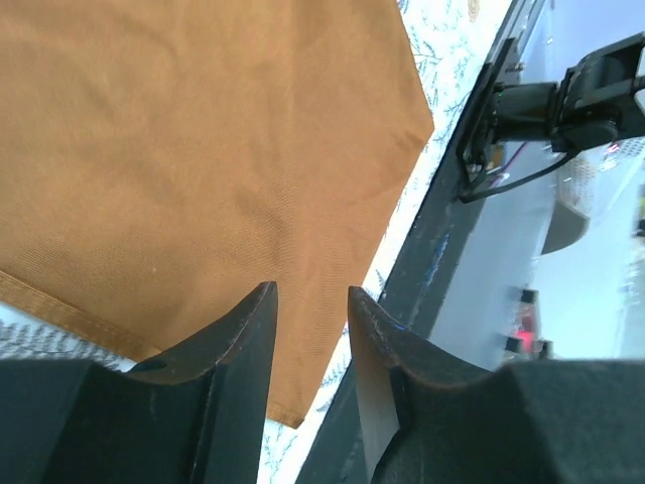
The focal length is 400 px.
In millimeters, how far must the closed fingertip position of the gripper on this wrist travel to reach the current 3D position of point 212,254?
55

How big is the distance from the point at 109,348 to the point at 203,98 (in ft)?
0.348

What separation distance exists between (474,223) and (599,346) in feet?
7.371

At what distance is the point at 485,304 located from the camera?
1.874 feet

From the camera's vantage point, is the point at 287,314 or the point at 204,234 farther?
the point at 287,314

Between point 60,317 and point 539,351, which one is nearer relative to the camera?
point 60,317

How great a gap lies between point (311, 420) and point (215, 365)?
21.7cm

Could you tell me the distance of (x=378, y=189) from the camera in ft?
0.895

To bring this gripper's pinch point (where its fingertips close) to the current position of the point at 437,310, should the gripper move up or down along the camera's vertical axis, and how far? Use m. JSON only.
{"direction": "down", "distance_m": 0.051}

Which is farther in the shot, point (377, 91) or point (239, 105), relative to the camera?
point (377, 91)

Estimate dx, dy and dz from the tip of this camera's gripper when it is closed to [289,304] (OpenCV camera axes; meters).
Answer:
(-0.012, 0.014, 0.069)

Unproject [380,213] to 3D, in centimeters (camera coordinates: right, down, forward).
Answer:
(4.6, -2.2, 27.4)

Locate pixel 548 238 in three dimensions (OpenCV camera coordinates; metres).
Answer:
(0.725, -0.022, 1.213)

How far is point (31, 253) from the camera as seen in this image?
12.4 centimetres

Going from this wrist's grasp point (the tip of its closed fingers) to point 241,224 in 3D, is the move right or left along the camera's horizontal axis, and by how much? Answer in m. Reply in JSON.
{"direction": "left", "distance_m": 0.033}

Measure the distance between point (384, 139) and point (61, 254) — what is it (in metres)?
0.211

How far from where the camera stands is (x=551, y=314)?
4.819 ft

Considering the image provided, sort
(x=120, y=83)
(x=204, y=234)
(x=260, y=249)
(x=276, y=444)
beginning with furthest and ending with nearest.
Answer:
(x=276, y=444) > (x=260, y=249) > (x=204, y=234) > (x=120, y=83)

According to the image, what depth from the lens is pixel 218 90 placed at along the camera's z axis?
168 millimetres

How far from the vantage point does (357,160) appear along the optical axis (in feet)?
0.839

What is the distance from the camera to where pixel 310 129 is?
21.5cm

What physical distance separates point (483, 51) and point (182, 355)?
0.449 meters

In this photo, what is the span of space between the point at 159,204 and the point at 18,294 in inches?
2.20

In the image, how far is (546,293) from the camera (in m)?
1.396

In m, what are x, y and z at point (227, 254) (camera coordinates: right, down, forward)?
(-0.041, 0.004, 0.184)

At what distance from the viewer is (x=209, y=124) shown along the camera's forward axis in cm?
16.7

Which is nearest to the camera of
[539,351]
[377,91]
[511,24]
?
[377,91]
